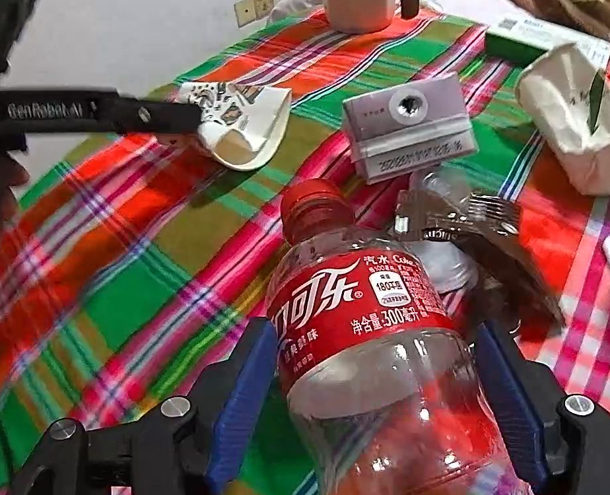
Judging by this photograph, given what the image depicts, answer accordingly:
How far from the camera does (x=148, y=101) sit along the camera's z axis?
17.5cm

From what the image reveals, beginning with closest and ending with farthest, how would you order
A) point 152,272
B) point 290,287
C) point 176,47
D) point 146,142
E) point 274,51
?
point 290,287 < point 152,272 < point 146,142 < point 274,51 < point 176,47

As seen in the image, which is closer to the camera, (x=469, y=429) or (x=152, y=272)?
(x=469, y=429)

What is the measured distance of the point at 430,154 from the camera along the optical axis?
156 mm

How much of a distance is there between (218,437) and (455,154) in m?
0.14

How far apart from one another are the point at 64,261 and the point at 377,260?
0.21 meters

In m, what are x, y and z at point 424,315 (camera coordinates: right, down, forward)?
(0.033, 0.020, 0.110)

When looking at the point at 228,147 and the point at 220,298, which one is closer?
the point at 220,298

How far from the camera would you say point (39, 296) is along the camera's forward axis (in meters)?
0.21

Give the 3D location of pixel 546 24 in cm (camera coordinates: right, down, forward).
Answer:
(21.2, -20.4, 28.0)

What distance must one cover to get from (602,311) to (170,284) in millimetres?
211

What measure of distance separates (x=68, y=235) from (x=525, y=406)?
27.4 centimetres

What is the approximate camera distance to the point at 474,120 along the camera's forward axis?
24.6 centimetres

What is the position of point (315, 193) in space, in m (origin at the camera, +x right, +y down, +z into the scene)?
(0.004, -0.023, 0.174)

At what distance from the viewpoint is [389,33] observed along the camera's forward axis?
1.167ft

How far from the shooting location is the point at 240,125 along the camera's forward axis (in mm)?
246

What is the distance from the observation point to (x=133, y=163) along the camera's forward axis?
28.2 cm

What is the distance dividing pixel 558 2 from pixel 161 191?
2.132 ft

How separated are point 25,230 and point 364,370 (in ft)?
0.94

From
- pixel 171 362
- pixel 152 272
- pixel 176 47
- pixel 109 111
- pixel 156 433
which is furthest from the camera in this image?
pixel 176 47

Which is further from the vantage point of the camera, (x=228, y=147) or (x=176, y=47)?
(x=176, y=47)

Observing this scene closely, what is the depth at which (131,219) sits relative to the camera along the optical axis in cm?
24.2

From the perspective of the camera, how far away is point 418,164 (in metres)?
0.16
